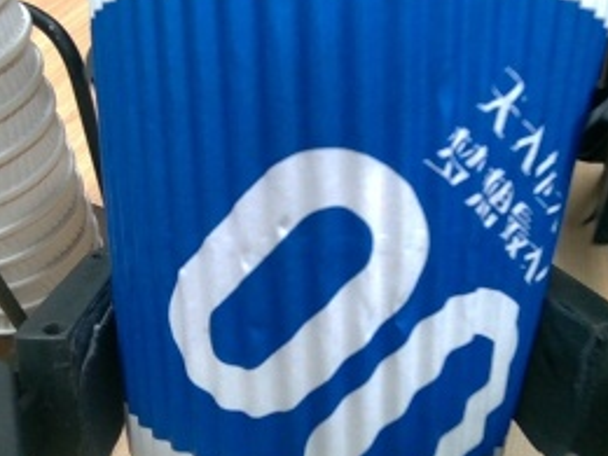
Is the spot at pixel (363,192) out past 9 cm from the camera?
No
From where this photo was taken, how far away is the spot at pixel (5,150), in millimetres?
About 163 mm from the camera.
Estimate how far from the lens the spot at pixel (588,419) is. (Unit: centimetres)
Depth: 7.0 cm.
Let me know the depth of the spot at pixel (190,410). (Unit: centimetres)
That's 6.0 cm.
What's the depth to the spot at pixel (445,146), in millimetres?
The depth is 51 mm.
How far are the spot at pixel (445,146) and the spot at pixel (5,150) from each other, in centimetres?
It's about 16.1 cm.
